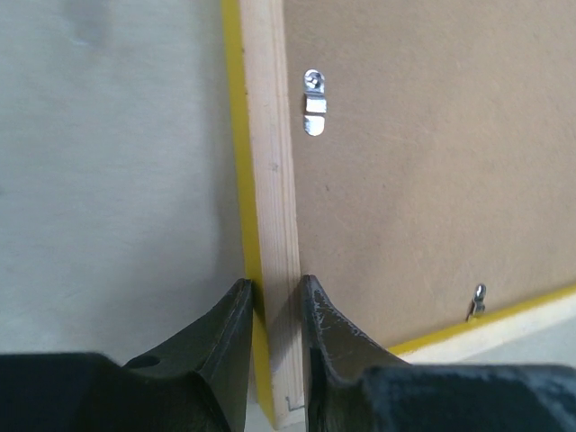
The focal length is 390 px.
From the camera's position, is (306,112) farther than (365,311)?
No

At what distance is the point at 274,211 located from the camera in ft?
0.469

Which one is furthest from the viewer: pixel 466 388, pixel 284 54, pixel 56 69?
pixel 284 54

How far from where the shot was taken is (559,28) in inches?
7.67

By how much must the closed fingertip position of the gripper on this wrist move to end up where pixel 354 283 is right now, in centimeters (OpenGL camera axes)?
(3.3, -0.4, -2.3)

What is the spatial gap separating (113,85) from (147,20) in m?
0.024

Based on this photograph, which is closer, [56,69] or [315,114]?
[56,69]

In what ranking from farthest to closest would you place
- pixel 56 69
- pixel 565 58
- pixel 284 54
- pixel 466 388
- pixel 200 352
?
1. pixel 565 58
2. pixel 284 54
3. pixel 56 69
4. pixel 200 352
5. pixel 466 388

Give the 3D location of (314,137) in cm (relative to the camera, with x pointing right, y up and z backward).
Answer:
(1.0, 3.1, -15.1)

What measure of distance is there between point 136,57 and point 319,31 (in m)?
0.066

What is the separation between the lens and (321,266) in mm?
163

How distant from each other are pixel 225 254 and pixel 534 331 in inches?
7.56

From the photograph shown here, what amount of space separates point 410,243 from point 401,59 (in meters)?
0.081

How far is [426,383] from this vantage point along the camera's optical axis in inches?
1.23

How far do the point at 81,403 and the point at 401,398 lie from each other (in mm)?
26

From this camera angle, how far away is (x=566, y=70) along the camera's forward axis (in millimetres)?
203

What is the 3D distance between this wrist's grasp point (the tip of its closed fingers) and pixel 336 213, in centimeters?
3.8

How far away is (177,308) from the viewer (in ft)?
0.473

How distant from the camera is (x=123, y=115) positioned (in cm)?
12.8

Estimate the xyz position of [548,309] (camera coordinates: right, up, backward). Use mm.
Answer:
(156, -56, -224)

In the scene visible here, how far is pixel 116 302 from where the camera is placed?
135mm

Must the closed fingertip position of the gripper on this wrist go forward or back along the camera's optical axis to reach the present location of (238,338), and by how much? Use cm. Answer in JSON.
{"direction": "back", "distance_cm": 6.2}

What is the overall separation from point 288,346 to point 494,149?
0.462ft

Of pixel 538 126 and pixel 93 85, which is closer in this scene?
pixel 93 85

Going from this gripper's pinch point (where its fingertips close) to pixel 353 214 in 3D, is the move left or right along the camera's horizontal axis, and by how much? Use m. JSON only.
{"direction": "right", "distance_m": 0.031}

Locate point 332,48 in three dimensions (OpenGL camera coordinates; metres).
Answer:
(0.017, 0.064, -0.148)

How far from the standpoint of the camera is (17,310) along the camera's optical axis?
0.124m
